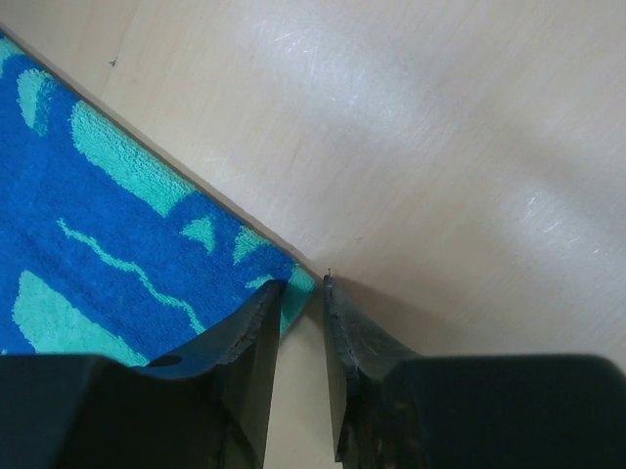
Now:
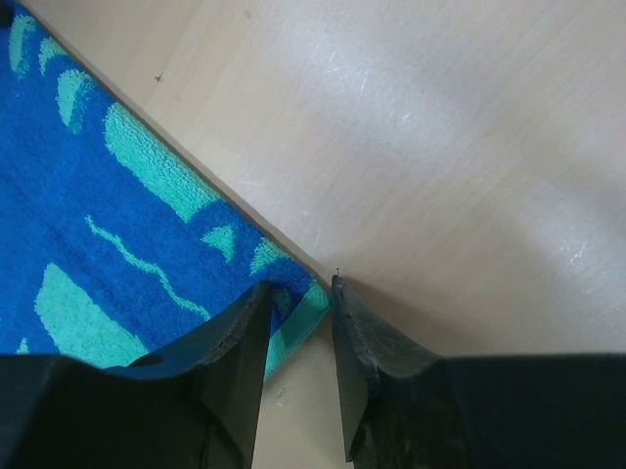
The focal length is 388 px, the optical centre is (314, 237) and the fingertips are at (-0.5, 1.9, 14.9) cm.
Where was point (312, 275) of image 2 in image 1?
[294, 260]
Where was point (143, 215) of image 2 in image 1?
[117, 214]
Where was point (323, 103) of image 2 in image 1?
[278, 70]
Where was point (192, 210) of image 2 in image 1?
[168, 204]
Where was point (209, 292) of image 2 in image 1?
[191, 286]
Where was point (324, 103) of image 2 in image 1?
[279, 70]
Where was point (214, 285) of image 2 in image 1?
[196, 279]
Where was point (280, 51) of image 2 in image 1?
[233, 24]
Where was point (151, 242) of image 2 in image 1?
[127, 241]
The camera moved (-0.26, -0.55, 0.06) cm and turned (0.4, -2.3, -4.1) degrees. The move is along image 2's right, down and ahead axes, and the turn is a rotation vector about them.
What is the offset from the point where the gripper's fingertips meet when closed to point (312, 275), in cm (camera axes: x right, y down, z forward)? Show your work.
In image 1: (294, 260)
Lens distortion: small
Corrected for the turn = (294, 260) rotated by (-0.4, 2.3, 4.1) degrees = (308, 262)
Disparity in y = 262 - 275 = -13 px
Pixels from centre = 262 - 237 = 25 px
Depth = (focal length * move down - pixels from centre * move ahead) / disparity = (388 * (-0.55) - 25 * 0.06) / (-13) = (-213.4 - 1.5) / (-13) = -214.9 / (-13) = 16.5 cm
Right of the camera = (x - centre x) * depth / focal length = (312 - 314) * 16.5 / 388 = -0.1 cm
Down from the camera = (y - centre y) * depth / focal length = (275 - 237) * 16.5 / 388 = 1.6 cm
From the fingertips = (right, down, depth) - fingertips = (-0.1, 1.6, 16.5) - (-0.5, 1.9, 14.9) = (0.4, -0.3, 1.6) cm
Would the fingertips close on that exact spot? maybe
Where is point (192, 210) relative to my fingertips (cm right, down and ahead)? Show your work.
In image 1: (168, 204)
Lens distortion: small
Corrected for the turn = (168, 204) rotated by (-0.4, 2.3, 4.1) degrees = (188, 198)
Disparity in y = 198 - 210 = -12 px
Pixels from centre = 198 - 237 = -39 px
Depth = (focal length * move down - pixels from centre * move ahead) / disparity = (388 * (-0.55) - (-39) * 0.06) / (-12) = (-213.4 - (-2.34)) / (-12) = -211.06 / (-12) = 17.6 cm
Right of the camera = (x - centre x) * depth / focal length = (192 - 314) * 17.6 / 388 = -5.5 cm
Down from the camera = (y - centre y) * depth / focal length = (210 - 237) * 17.6 / 388 = -1.2 cm
From the fingertips = (right, down, depth) - fingertips = (-5.5, -1.2, 17.6) - (-0.5, 1.9, 14.9) = (-5.0, -3.1, 2.7) cm
Would the fingertips close on that exact spot? no
